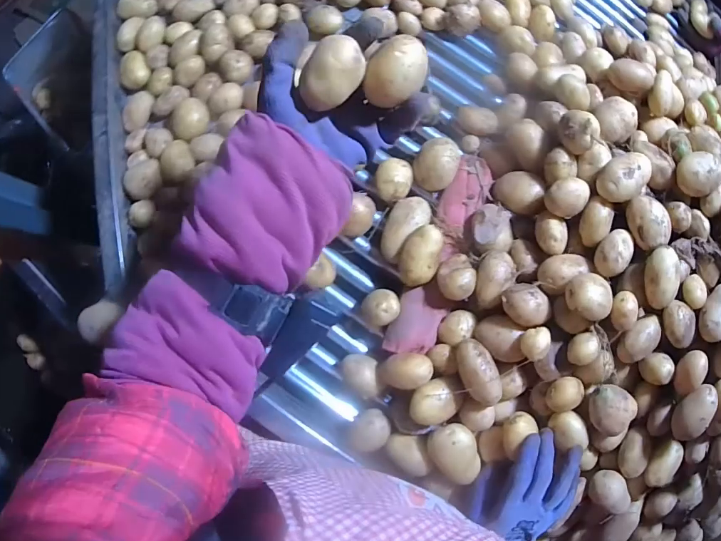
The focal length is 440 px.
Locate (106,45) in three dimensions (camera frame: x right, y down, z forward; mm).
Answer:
(-318, -286, 436)

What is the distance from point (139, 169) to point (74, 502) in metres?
0.387

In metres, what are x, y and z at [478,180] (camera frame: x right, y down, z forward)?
(0.136, -0.097, 0.477)

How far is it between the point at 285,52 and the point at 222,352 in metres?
0.208

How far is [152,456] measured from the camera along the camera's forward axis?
0.611 ft

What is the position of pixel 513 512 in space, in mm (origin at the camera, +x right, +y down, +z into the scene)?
(159, 237, 365)

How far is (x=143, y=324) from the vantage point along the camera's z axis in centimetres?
26.7

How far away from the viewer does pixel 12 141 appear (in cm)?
105.9

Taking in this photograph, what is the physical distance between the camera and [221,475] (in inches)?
8.93

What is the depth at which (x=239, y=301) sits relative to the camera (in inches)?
11.36

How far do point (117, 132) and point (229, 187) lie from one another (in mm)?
274

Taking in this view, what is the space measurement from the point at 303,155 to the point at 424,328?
9.18 inches

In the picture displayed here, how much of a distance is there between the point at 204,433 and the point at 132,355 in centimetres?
7.2

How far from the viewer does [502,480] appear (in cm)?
38.7

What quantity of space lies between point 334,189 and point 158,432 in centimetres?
19.4

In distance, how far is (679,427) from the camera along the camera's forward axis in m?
0.329

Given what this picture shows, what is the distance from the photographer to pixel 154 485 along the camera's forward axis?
16.8cm

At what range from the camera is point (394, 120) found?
12.21 inches
